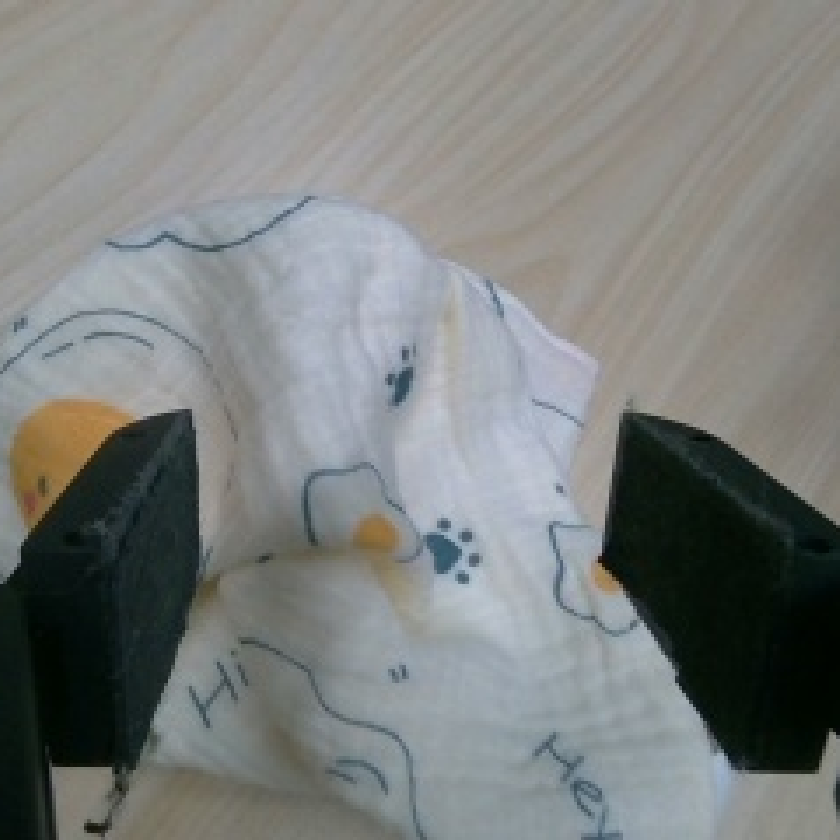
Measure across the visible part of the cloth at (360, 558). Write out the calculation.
True size ≈ 12.2 cm
Endpoints: (290, 790), (450, 264)
Size in the image = √((450 − 290)² + (790 − 264)²) = 550 px
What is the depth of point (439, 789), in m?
0.137
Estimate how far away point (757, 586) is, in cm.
7.3
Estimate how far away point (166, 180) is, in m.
0.214
